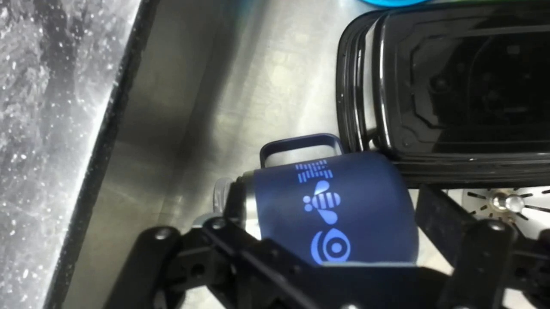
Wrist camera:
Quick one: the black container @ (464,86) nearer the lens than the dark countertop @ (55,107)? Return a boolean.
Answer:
False
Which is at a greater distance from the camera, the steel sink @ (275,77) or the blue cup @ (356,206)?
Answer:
The steel sink
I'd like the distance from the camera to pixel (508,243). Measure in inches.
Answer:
4.0 in
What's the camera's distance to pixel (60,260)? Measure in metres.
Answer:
0.132 m
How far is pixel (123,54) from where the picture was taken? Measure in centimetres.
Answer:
13.3 cm
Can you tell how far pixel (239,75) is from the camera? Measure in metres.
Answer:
0.273 m
